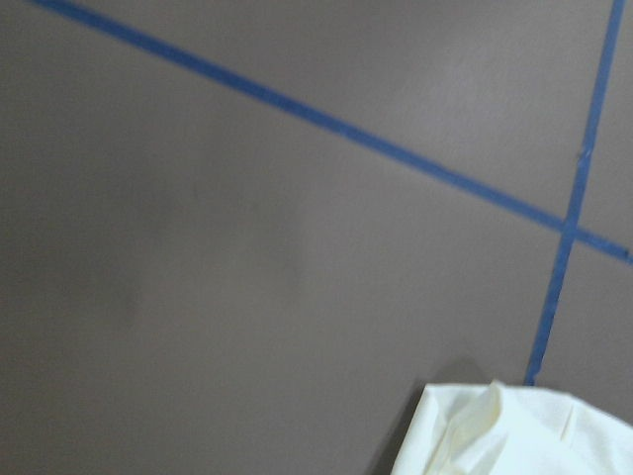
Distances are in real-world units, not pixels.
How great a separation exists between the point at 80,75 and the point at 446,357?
0.847ft

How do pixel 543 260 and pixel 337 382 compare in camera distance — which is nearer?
pixel 337 382

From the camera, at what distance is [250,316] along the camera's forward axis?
0.250m

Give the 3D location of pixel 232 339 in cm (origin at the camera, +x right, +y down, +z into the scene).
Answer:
(-4.5, 5.3, 24.7)

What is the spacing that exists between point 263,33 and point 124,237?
0.142 metres

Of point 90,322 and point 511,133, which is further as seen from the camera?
point 511,133

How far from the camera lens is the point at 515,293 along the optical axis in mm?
290

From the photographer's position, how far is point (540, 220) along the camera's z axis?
29.9cm

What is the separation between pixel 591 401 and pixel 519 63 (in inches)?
8.91

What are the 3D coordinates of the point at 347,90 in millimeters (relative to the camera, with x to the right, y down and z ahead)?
(19, -90, 278)

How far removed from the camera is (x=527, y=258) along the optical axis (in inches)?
11.58

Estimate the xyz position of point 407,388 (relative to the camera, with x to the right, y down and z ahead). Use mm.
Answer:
(53, 86, 267)

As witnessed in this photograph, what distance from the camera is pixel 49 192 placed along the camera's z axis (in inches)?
9.19

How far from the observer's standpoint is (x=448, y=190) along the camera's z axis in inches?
11.27

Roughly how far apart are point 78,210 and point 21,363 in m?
0.079

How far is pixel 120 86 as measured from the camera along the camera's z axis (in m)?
0.247

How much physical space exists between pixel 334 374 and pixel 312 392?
1.6 cm

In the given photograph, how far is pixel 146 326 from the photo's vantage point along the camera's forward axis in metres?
0.238

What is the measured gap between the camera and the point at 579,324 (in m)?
0.297

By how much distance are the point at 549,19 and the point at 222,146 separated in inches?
9.77

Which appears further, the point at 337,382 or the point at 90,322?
the point at 337,382
